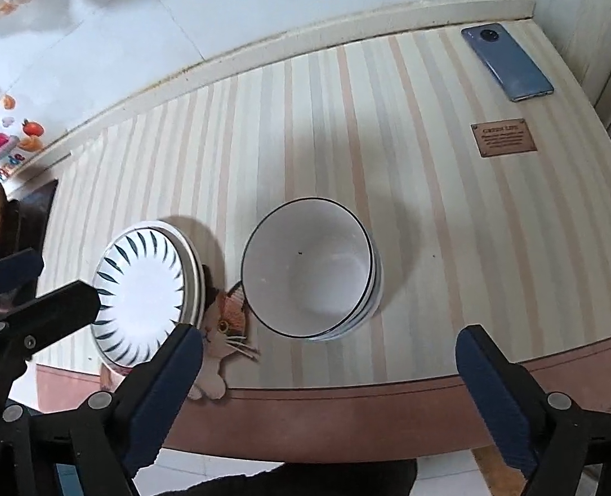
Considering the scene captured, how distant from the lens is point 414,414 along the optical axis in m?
0.299

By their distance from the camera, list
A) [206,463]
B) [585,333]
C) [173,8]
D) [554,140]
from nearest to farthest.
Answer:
[585,333] → [554,140] → [173,8] → [206,463]

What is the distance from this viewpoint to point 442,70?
0.401 metres

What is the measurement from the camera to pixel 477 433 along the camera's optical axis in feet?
0.887

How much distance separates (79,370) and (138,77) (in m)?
0.502

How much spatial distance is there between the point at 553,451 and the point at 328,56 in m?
0.537

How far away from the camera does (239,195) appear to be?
1.444 ft

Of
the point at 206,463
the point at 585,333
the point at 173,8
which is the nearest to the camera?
the point at 585,333

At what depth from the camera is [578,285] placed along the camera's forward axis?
10.83 inches

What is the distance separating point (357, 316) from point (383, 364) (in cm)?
7.4

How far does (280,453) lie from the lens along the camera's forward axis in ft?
1.071

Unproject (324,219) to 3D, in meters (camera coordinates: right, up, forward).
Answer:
(0.017, 0.026, 0.316)

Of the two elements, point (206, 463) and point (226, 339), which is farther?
point (206, 463)

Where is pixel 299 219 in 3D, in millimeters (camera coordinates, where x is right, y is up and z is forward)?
(-5, 26, 314)

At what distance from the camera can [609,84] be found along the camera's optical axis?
0.331 metres

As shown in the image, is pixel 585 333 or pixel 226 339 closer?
pixel 585 333

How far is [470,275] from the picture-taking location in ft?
1.051

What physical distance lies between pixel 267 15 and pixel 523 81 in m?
0.376

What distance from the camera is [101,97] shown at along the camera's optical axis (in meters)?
0.535

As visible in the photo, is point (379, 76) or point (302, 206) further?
point (379, 76)

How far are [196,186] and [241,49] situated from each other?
0.231 m

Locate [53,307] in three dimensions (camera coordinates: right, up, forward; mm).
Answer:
(-97, -24, 106)

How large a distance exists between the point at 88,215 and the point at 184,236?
0.296m
